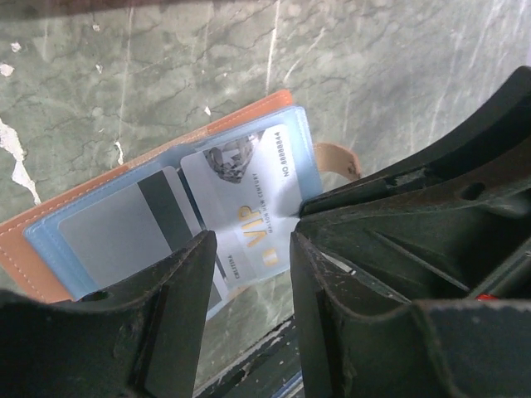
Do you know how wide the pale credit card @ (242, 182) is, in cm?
5.4 centimeters
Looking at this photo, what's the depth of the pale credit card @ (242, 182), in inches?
6.5 inches
